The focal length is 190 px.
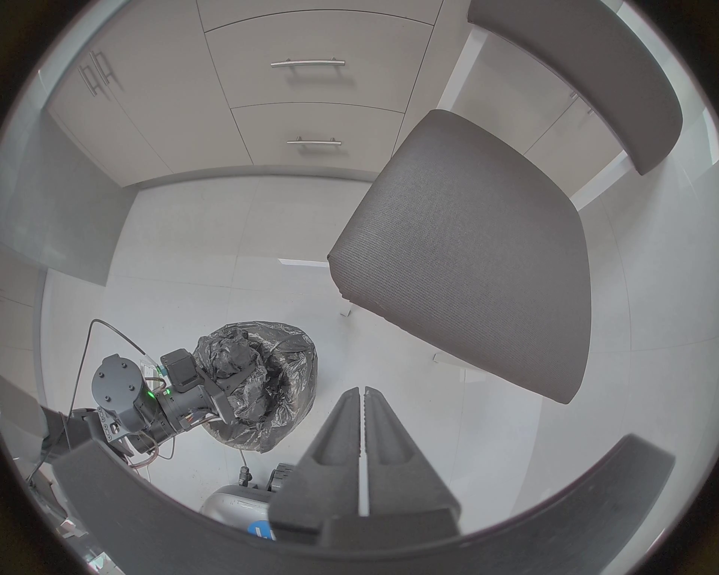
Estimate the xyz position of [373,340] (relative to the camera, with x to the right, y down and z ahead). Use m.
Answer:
(0.045, 0.164, 0.580)

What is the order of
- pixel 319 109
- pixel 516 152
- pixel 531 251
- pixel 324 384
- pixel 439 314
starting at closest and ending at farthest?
pixel 439 314, pixel 531 251, pixel 516 152, pixel 319 109, pixel 324 384

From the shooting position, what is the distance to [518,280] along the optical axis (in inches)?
6.34

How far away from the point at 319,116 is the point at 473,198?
455 millimetres

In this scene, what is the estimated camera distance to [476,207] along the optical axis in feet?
0.587

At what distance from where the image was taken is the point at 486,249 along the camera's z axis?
0.165m

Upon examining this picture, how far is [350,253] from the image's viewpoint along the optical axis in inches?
6.12

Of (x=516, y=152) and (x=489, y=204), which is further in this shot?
(x=516, y=152)

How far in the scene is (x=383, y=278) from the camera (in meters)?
0.149

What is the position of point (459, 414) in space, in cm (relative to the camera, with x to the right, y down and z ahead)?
(34.9, 44.4, 55.3)

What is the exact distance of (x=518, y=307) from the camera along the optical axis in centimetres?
15.3

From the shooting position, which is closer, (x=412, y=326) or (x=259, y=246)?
(x=412, y=326)

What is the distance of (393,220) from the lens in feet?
0.532

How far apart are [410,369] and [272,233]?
0.640 metres

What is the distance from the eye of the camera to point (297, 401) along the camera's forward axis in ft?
0.961

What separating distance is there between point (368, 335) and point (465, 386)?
39.5 cm

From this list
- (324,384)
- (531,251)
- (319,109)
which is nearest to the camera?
(531,251)

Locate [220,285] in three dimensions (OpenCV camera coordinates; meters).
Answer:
(-0.458, -0.005, 0.557)

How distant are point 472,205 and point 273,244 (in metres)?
0.592

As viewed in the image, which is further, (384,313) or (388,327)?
(388,327)

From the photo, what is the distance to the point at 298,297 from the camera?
0.581 meters

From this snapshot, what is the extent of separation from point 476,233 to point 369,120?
0.444m

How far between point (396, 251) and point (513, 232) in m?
0.149
